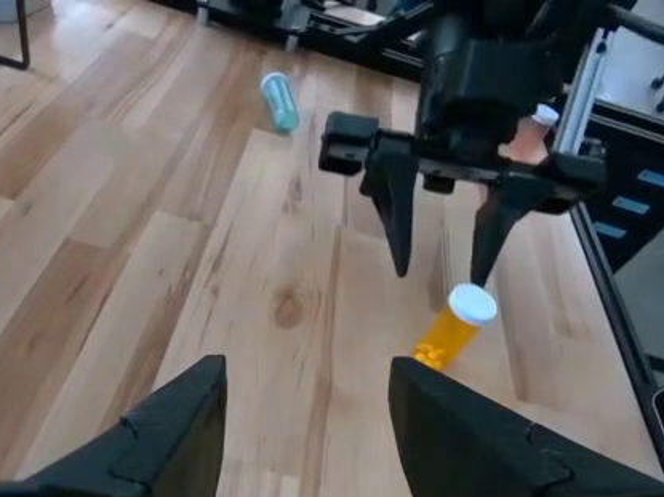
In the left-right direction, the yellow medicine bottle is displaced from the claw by 10.0 cm right.
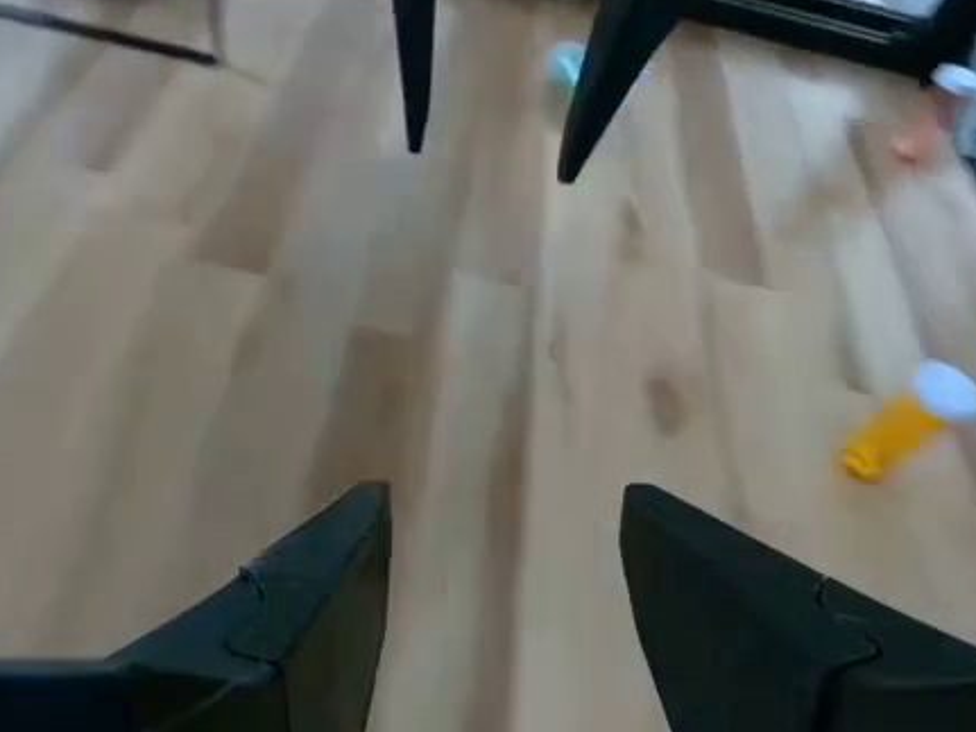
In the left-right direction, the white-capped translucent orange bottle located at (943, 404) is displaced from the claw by 18.9 cm right.
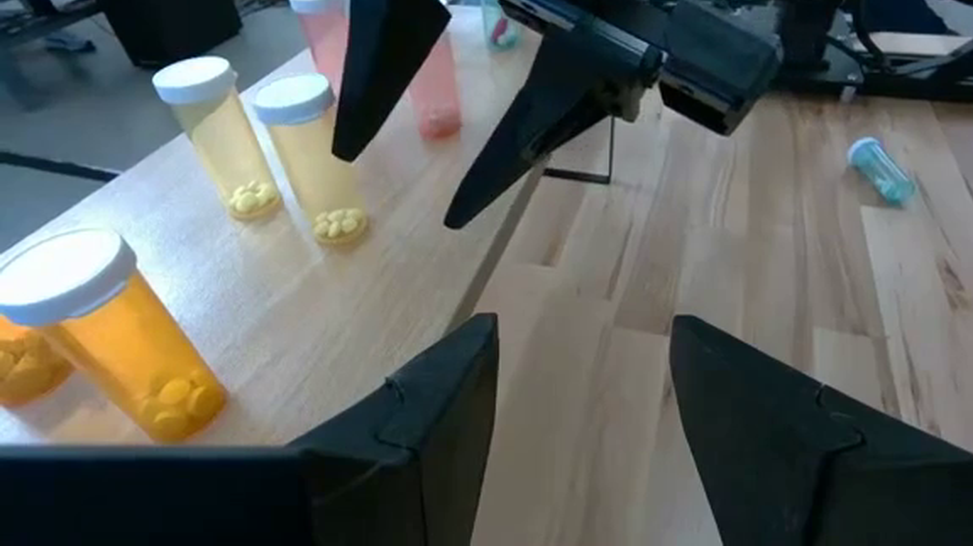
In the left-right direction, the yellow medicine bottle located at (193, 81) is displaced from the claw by 13.4 cm left.
